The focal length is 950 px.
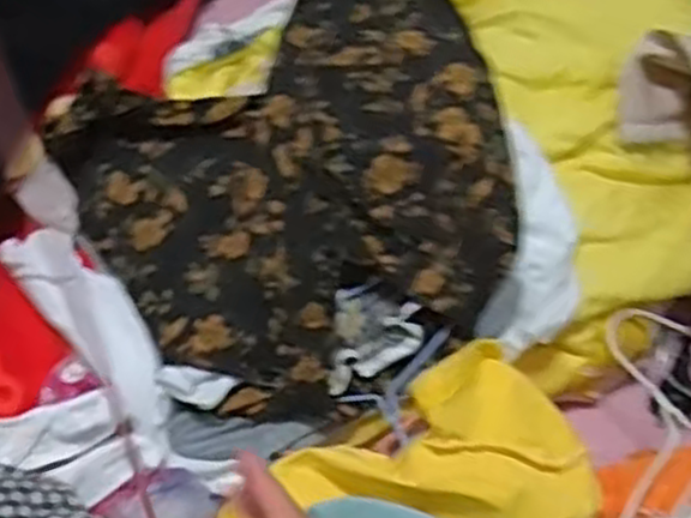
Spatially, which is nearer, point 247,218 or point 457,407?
point 457,407

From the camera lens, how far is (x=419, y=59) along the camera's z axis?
2.626ft

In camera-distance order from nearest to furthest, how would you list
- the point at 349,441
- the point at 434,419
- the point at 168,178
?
the point at 434,419
the point at 349,441
the point at 168,178

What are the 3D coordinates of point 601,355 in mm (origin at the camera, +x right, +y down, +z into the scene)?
(188, 72, 717)

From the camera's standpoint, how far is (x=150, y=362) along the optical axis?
0.714 meters

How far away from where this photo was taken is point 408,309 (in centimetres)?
68.2

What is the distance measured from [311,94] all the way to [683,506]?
0.412 metres

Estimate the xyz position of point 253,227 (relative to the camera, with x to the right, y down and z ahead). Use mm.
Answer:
(-72, -25, 738)

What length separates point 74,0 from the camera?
84.6cm

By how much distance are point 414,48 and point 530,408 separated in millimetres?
323

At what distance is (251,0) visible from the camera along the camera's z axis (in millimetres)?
968

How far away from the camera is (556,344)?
72.0cm

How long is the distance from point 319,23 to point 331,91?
107 mm

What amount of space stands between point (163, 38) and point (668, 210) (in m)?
0.471

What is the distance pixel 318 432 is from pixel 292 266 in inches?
4.94

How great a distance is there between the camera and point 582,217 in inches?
28.85

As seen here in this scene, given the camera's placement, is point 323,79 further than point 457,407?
Yes

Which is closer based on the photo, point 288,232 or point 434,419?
point 434,419

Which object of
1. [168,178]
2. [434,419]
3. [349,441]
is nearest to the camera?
[434,419]

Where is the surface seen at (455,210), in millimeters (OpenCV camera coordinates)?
(79, -35, 706)

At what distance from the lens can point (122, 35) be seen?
85.9cm

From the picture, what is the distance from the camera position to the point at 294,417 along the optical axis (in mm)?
689

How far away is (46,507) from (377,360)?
24.9 cm
